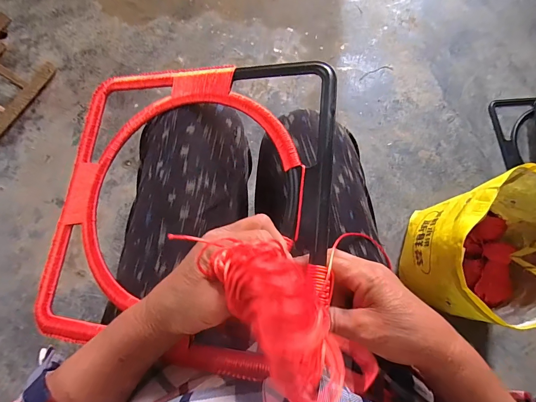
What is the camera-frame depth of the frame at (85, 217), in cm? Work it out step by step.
Opposite edges: (228, 65), (226, 375)
Real size across the line of sight: about 35.0 cm
Size in pixels = sqrt((228 - 226)^2 + (375 - 65)^2) = 310 px
Focal length: about 310 px
Distance from the camera = focal length * real size / size in pixels = 310 * 35.0 / 310 = 35.0 cm
